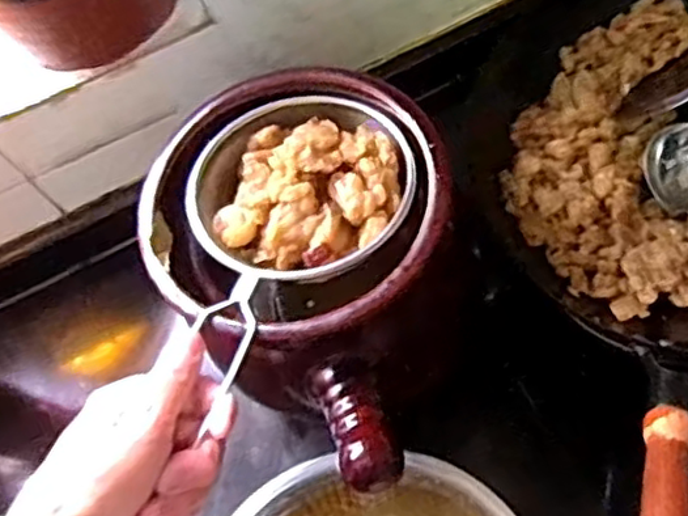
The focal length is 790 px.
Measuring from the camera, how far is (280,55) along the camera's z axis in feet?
2.235

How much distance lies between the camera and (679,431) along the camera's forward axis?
423 mm

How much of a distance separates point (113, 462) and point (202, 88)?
365mm

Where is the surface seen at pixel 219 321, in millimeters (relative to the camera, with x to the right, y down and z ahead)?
(-68, 35, 465)

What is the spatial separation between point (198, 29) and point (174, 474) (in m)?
0.360

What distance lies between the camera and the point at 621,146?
616mm

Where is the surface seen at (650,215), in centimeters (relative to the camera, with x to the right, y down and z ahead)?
(24.5, -3.4, 60.2)

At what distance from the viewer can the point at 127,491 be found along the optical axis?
392 millimetres

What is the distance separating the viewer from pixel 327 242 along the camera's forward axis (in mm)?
482

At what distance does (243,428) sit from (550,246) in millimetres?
290

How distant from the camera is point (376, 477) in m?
0.453

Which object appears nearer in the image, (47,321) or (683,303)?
(683,303)

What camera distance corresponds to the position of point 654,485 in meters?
0.404

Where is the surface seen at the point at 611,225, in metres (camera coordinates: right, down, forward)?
(0.203, -0.024, 0.577)

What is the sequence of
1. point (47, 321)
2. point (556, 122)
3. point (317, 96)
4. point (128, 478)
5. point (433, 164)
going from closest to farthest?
point (128, 478) < point (433, 164) < point (317, 96) < point (556, 122) < point (47, 321)

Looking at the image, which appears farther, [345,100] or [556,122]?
[556,122]

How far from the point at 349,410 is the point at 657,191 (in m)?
0.307

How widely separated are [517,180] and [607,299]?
113mm

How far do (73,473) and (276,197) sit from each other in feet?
0.623

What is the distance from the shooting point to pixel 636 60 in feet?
2.035

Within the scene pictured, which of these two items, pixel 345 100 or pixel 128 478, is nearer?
pixel 128 478

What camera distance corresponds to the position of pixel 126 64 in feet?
2.047

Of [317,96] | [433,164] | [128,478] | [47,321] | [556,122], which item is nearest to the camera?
[128,478]
